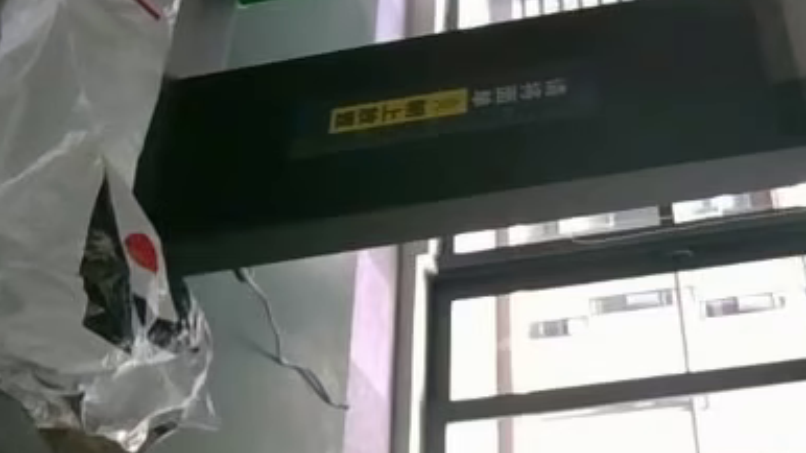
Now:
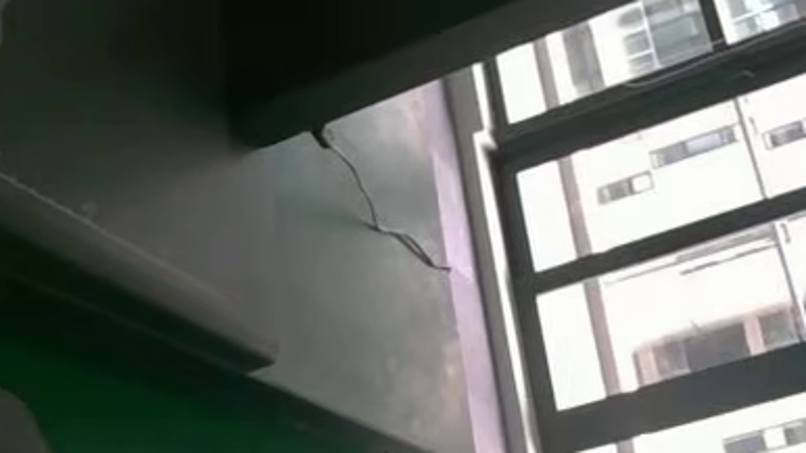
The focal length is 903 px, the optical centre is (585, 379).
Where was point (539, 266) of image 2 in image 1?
[456, 395]
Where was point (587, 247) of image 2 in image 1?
[508, 384]
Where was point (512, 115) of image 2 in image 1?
[459, 246]
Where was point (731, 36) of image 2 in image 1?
[679, 216]
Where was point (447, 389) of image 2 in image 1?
out of view
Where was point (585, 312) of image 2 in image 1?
[494, 445]
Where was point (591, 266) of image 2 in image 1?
[508, 405]
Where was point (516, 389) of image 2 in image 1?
out of view
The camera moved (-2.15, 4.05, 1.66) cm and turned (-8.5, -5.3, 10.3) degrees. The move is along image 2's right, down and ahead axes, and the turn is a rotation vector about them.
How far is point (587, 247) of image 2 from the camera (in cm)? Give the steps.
In image 1: (508, 384)
Lens distortion: small
Corrected for the turn = (508, 384) rotated by (8.5, 5.3, -10.3) degrees = (581, 256)
Shift in y = 256 - 247 = 9 px, too small to triangulate
Estimated depth ≈ 321.1 cm
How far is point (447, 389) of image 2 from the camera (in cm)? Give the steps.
In image 1: out of view, so can't triangulate
Estimated depth ≈ 84.2 cm
